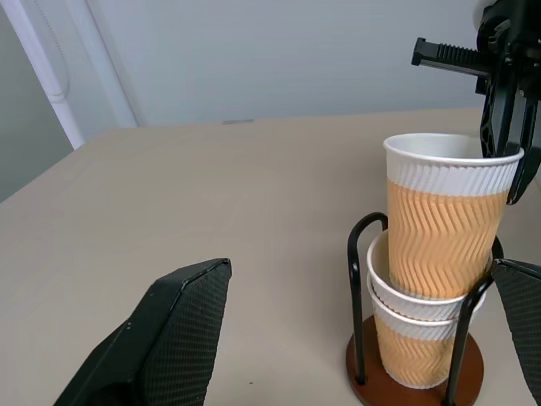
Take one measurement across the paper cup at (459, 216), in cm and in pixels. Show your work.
Physical span ≈ 5.7 cm
Opposite edges: (388, 214), (500, 218)
Span in pixels = √((500 − 388)² + (218 − 214)²) = 112 px
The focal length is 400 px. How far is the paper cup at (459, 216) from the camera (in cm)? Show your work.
Depth = focal length × physical span ÷ span in pixels = 400 × 5.7 ÷ 112 = 20.4 cm
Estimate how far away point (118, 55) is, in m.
0.836
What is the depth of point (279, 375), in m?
0.316
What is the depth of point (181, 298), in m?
0.073
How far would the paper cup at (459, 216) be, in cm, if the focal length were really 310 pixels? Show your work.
Depth = focal length × physical span ÷ span in pixels = 310 × 5.7 ÷ 112 = 15.8 cm
